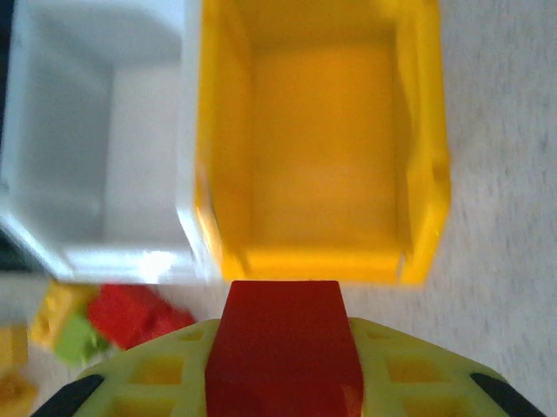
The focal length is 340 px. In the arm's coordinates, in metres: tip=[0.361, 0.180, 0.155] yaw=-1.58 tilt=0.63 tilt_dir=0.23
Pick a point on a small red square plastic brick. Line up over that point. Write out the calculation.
Small red square plastic brick: at (285, 346)
Spot straight below the gripper: (284, 338)
Offset right in the picture ≈ 0.004 m
Offset up in the picture ≈ 0.003 m
Picture right, in the arm's axes = (cos(yaw), sin(yaw)) = (cos(-1.58), sin(-1.58)) = (-0.009, -1.000)
Picture up, in the arm's axes = (-sin(yaw), cos(yaw)) = (1.000, -0.009)
Move = offset right * picture right + offset up * picture up = 0.004 * (-0.009, -1.000) + 0.003 * (1.000, -0.009) = (0.003, -0.004) m
Goal = tip + move = (0.361, 0.180) + (0.003, -0.004) = (0.364, 0.176) m
Distance to move = sqrt(0.003^2 + (-0.004)^2) = 0.005 m
Lined up already (within 0.02 m)? 0.005 < 0.02, so yes
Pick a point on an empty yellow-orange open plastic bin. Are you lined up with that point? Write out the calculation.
Empty yellow-orange open plastic bin: at (322, 156)
Spot straight below the gripper: (284, 338)
Offset right in the picture ≈ 0.005 m
Offset up in the picture ≈ 0.094 m
Picture right, in the arm's axes = (cos(yaw), sin(yaw)) = (cos(-1.58), sin(-1.58)) = (-0.009, -1.000)
Picture up, in the arm's axes = (-sin(yaw), cos(yaw)) = (1.000, -0.009)
Move = offset right * picture right + offset up * picture up = 0.005 * (-0.009, -1.000) + 0.094 * (1.000, -0.009) = (0.094, -0.006) m
Goal = tip + move = (0.361, 0.180) + (0.094, -0.006) = (0.455, 0.174) m
Distance to move = sqrt(0.094^2 + (-0.006)^2) = 0.094 m
Lined up (within 0.02 m)? 0.094 >= 0.02, so no
